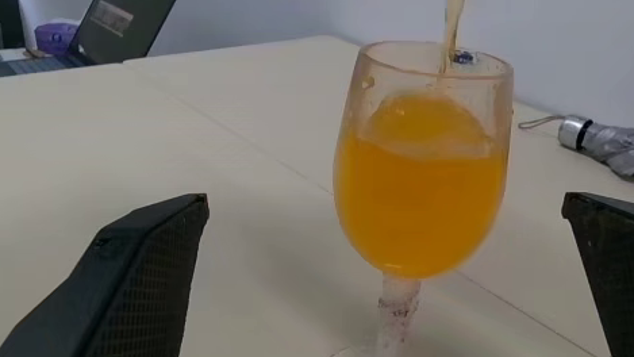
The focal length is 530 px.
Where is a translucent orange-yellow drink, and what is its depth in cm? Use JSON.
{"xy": [422, 173], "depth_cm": 19.2}
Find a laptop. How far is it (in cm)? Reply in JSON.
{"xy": [127, 14], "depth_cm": 113.4}
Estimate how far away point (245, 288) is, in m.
0.335
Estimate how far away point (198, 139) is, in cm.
53.2
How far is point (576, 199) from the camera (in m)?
0.101
